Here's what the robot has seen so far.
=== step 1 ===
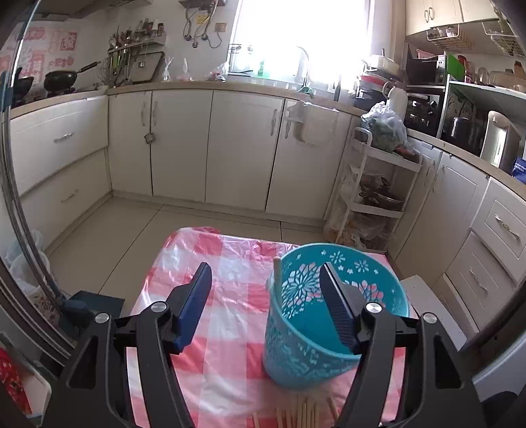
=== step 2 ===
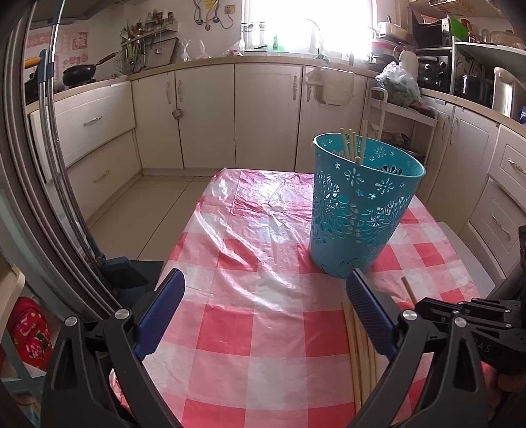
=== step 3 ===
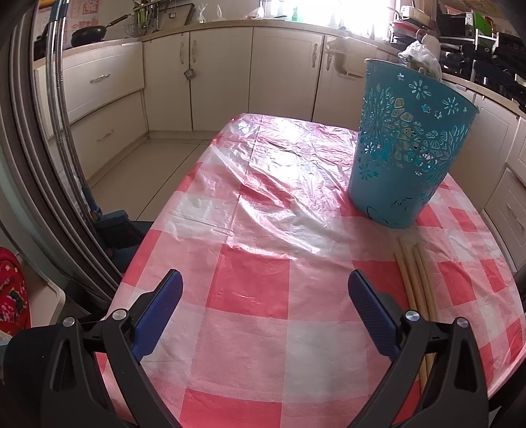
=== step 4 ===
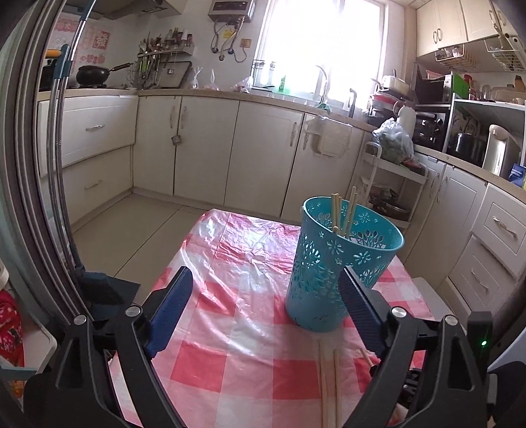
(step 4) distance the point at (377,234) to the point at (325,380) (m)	0.206
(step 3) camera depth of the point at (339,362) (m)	0.100
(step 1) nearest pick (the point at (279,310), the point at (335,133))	point at (279,310)
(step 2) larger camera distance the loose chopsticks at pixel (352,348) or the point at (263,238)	point at (263,238)
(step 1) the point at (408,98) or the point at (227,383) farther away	point at (408,98)
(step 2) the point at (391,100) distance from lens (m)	0.723
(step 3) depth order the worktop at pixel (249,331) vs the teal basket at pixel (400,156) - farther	teal basket
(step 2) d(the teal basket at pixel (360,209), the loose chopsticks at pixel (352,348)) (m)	0.146
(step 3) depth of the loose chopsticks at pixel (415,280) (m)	0.143
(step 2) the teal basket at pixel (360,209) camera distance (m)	0.182
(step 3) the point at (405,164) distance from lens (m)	0.149
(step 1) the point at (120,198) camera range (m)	1.241
